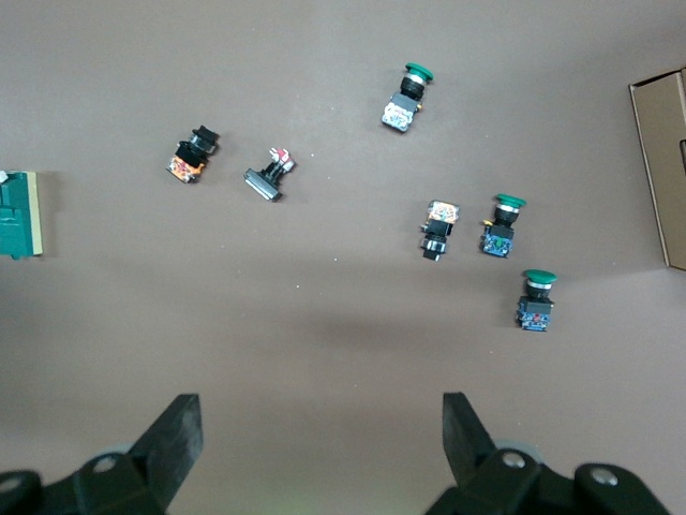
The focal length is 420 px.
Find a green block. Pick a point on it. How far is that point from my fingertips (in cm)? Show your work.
Where the fingertips would meet: pixel (318, 410), depth ≈ 16.4 cm
Green block: pixel (19, 219), depth ≈ 58.1 cm
Ahead = object depth - fingertip depth = 58.1 - 16.4 = 41.7 cm
Right of the fingertips ≈ -45.1 cm
Down from the fingertips ≈ -11.6 cm
Straight-line distance = sqrt(ahead^2 + right^2 + down^2) = sqrt(41.7^2 + (-45.1)^2 + (-11.6)^2) = 62.5 cm
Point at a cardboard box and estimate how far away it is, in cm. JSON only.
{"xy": [658, 97], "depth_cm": 47.3}
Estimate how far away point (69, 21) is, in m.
0.558
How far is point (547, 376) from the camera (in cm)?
58.7
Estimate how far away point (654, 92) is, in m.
0.477
